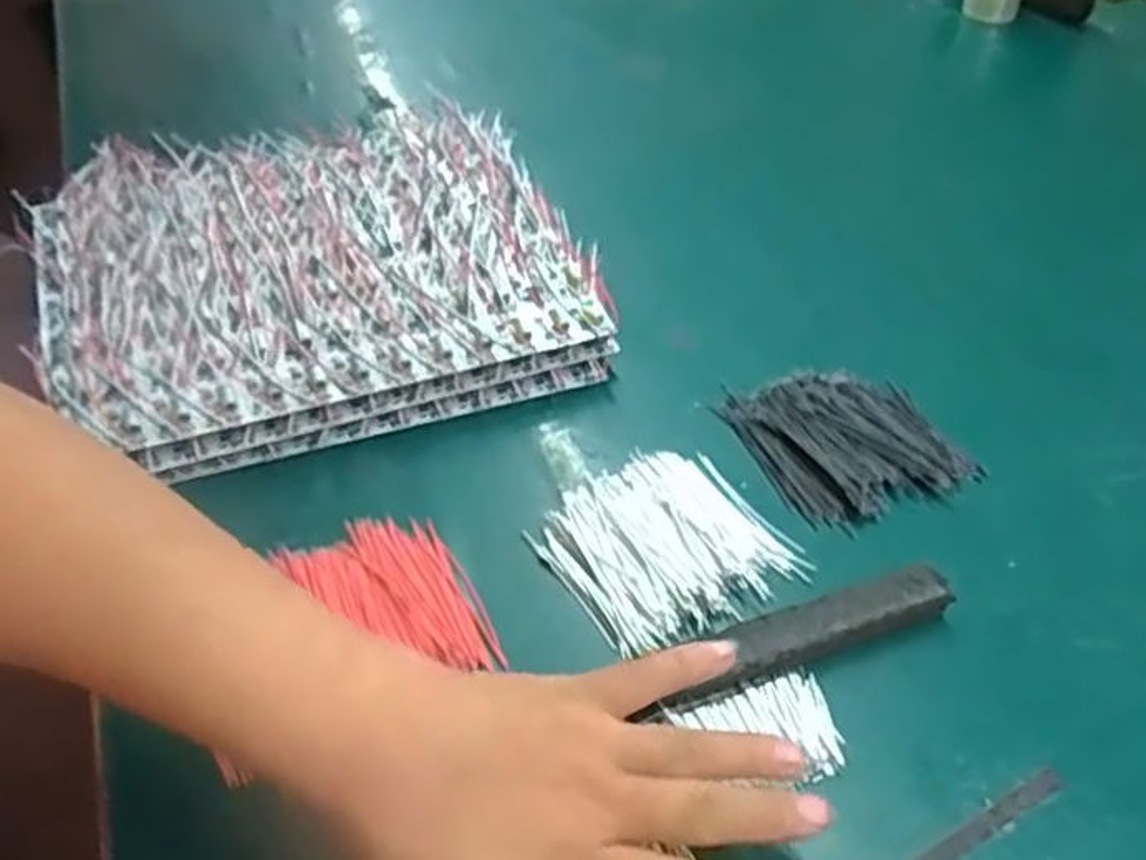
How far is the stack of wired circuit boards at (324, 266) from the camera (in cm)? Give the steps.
Edge pixels: (37, 323), (596, 259)
Actual size ≈ 33.9 cm
Apparent size = sqrt((596 - 37)^2 + (323 - 259)^2) = 563 px
Focal length ≈ 980 px
Depth = focal length * actual size / apparent size = 980 * 33.9 / 563 = 59.0 cm
